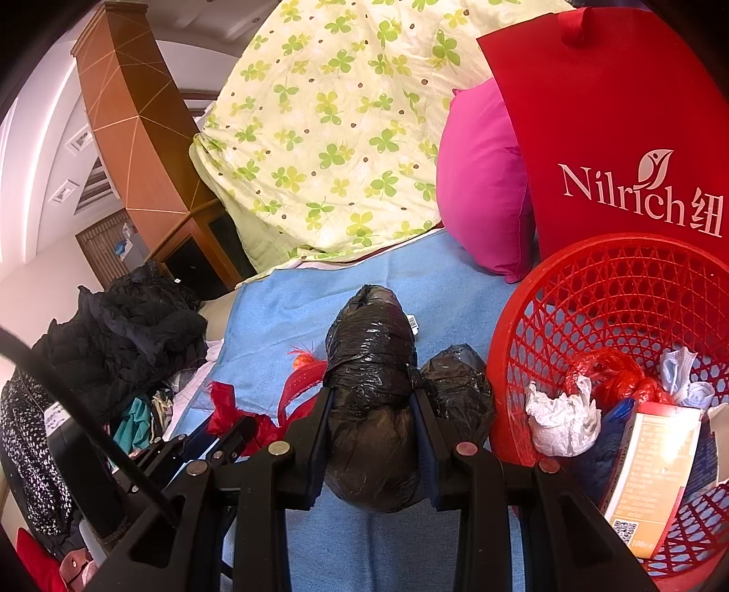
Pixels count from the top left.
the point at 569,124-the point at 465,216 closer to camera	the point at 569,124
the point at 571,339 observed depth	192mm
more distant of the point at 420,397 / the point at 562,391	the point at 562,391
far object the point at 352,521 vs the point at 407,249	the point at 407,249
